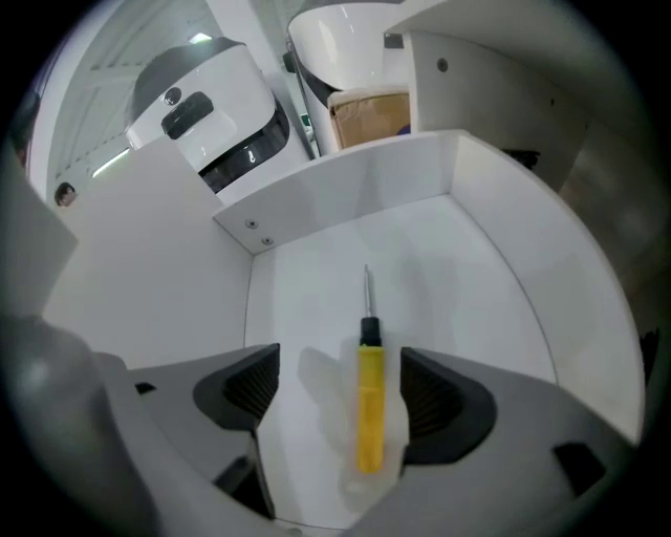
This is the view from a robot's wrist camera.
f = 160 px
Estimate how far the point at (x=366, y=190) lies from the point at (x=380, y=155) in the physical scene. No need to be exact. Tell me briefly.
Looks like 0.04m.
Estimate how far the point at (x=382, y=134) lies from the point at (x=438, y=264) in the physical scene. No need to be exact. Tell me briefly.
Looks like 0.23m.
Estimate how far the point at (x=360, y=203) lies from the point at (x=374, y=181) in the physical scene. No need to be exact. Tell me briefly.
Looks like 0.03m.
